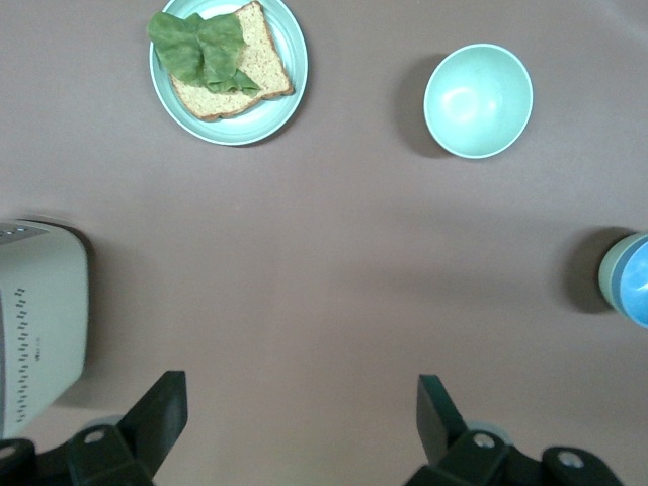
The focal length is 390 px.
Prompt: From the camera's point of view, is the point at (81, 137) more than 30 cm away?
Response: Yes

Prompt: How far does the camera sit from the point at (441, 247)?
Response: 57.2 cm

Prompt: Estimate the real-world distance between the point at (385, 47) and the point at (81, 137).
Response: 42.5 cm

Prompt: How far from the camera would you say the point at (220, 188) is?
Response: 54.7 cm

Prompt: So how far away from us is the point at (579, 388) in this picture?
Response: 62.0 cm

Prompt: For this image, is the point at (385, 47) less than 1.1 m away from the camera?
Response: Yes

